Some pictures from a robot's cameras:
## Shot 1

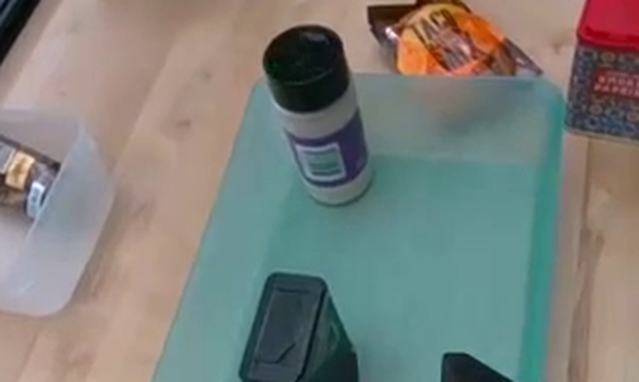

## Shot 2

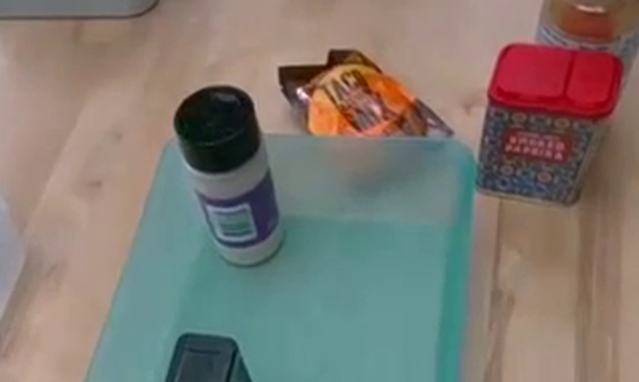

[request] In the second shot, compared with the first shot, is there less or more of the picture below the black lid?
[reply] Less.
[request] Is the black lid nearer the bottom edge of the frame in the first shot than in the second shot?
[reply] No.
